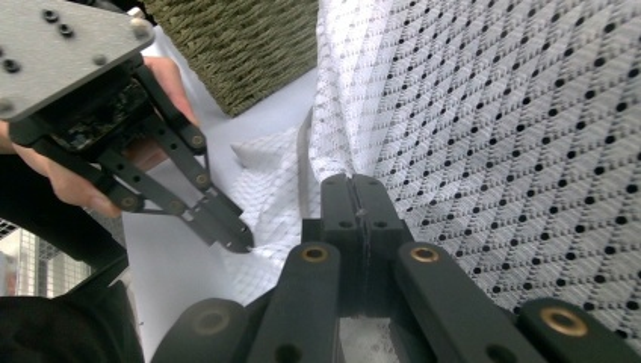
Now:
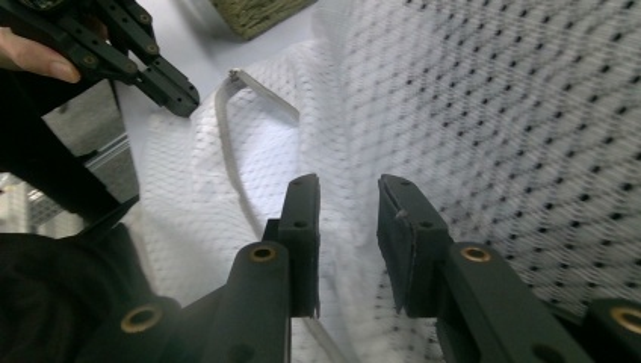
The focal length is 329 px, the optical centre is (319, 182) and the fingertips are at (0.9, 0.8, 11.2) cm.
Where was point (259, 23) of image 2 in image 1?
[243, 101]
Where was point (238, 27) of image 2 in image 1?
[224, 107]
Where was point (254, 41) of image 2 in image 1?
[240, 117]
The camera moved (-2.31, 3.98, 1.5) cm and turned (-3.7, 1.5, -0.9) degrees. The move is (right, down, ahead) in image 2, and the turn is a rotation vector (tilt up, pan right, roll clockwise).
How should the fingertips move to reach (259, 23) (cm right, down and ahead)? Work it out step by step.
Same point in image 1: (243, 101)
Lens distortion: small
Corrected for the turn = (243, 101) rotated by (3.7, -1.5, 0.9) degrees = (234, 76)
Parallax in y = 76 - 23 = 53 px
Pixels from centre = 76 - 182 = -106 px
Depth = (focal length * move down - pixels from centre * move ahead) / parallax = (329 * 3.98 - (-106) * 1.5) / 53 = (1309.42 - (-159)) / 53 = 1468.42 / 53 = 27.7 cm
Right of the camera = (x - centre x) * depth / focal length = (259 - 319) * 27.7 / 329 = -5.1 cm
Down from the camera = (y - centre y) * depth / focal length = (23 - 182) * 27.7 / 329 = -13.4 cm
Offset = (right, down, depth) - fingertips = (-5.1, -13.4, 27.7) - (0.9, 0.8, 11.2) = (-6.0, -14.2, 16.5) cm
Between the fingers? no
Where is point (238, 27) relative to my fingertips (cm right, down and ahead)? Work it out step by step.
Same point in image 1: (224, 107)
Lens distortion: small
Corrected for the turn = (224, 107) rotated by (3.7, -1.5, 0.9) degrees = (214, 82)
Parallax in y = 82 - 27 = 55 px
Pixels from centre = 82 - 182 = -100 px
Depth = (focal length * move down - pixels from centre * move ahead) / parallax = (329 * 3.98 - (-100) * 1.5) / 55 = (1309.42 - (-150)) / 55 = 1459.42 / 55 = 26.5 cm
Right of the camera = (x - centre x) * depth / focal length = (238 - 319) * 26.5 / 329 = -6.5 cm
Down from the camera = (y - centre y) * depth / focal length = (27 - 182) * 26.5 / 329 = -12.5 cm
Offset = (right, down, depth) - fingertips = (-6.5, -12.5, 26.5) - (0.9, 0.8, 11.2) = (-7.4, -13.3, 15.3) cm
Between the fingers? no
